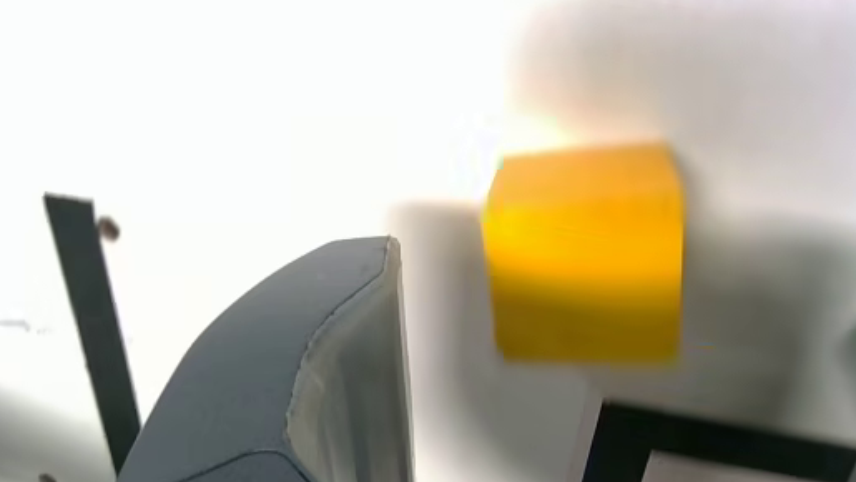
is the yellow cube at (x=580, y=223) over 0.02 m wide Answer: yes
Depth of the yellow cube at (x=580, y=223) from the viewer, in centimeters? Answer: Close to 13.4 cm.
